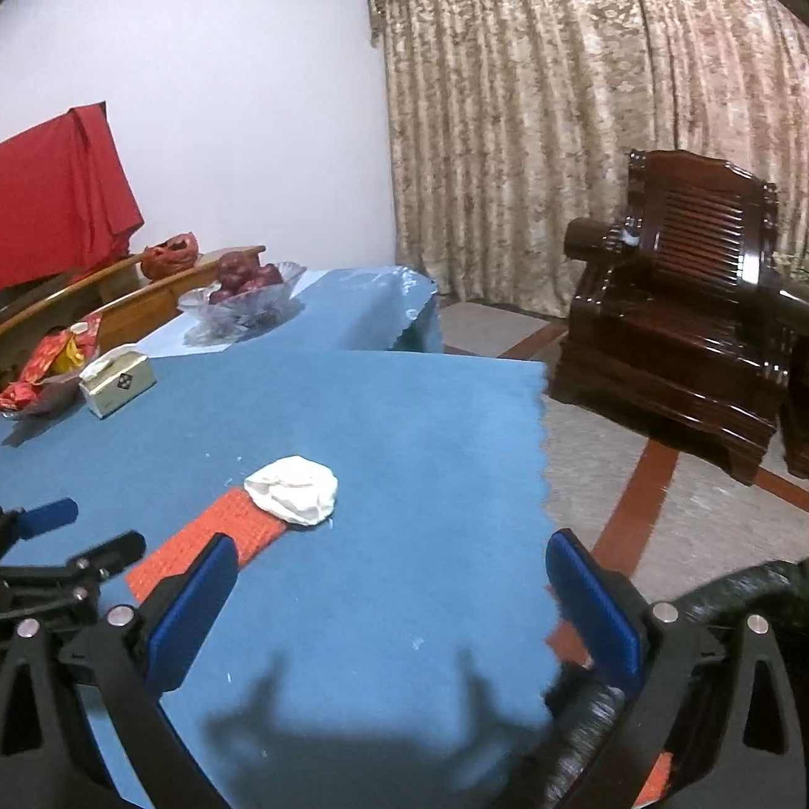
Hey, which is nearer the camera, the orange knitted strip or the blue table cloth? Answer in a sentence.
The orange knitted strip is closer.
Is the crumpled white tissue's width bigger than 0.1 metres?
No
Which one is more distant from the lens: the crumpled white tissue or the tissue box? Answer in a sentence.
It's the tissue box.
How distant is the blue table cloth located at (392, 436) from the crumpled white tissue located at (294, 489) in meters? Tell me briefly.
About 0.126 metres apart.
